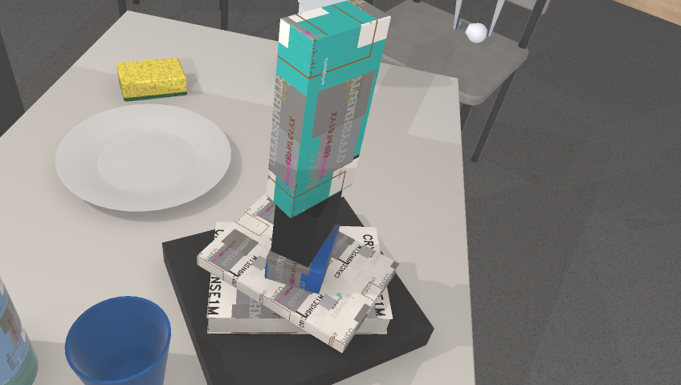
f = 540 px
**Question:** Kindly provide the distance between the bulb near column 474, row 31 and the sponge near column 151, row 79.
**Answer:** ~58.5 centimeters

**Question:** Kindly provide the distance between the cup near column 120, row 342 and the plate near column 143, row 157.
**Answer:** ~33.4 centimeters

**Question:** Kindly provide the distance between the point at column 254, row 47 and the point at column 253, row 220.
**Answer:** ~57.0 centimeters

**Question:** Kindly provide the distance between the point at column 109, row 193 and the point at column 27, row 18.
**Answer:** ~188.1 centimeters

**Question:** Kindly provide the distance between the point at column 297, row 107 and the point at column 380, row 84.
**Answer:** ~67.5 centimeters

**Question:** In terms of depth, which comes first from the camera: the cup near column 120, row 342 or the sponge near column 151, row 79?
**Answer:** the cup

**Question:** Checking: how far is the point at column 109, row 193 from my camera right now?
**Answer:** ~74.3 centimeters

